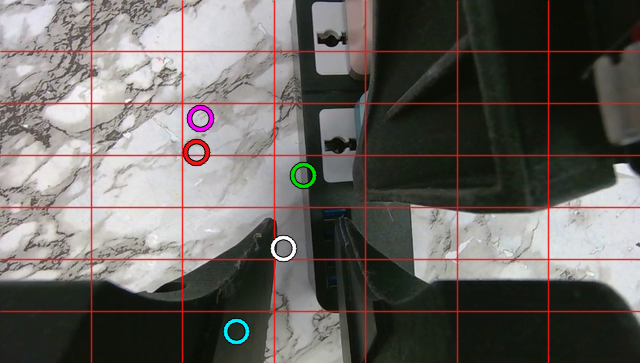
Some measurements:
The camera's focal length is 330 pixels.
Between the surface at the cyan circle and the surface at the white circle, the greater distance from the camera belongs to the surface at the white circle.
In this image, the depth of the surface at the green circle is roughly 16.1 centimetres.
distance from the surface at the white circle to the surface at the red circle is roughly 6.9 centimetres
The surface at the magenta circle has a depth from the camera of 17.2 centimetres.
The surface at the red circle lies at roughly 17.2 centimetres from the camera.
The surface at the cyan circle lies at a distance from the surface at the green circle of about 9.7 centimetres.
